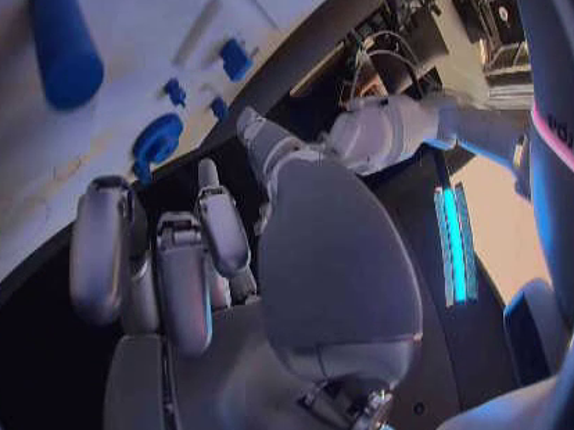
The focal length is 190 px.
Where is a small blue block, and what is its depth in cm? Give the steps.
Location: (236, 61)
Endpoints: (223, 68), (244, 52)
Size in pixels = √((244 - 223)² + (68 - 52)²) = 26 px
Real size ≈ 2.1 cm
Depth = focal length × real size / size in pixels = 190 × 2.1 / 26 = 15.3 cm
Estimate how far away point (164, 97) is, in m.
0.15
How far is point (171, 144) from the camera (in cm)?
18.9
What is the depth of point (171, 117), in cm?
17.4
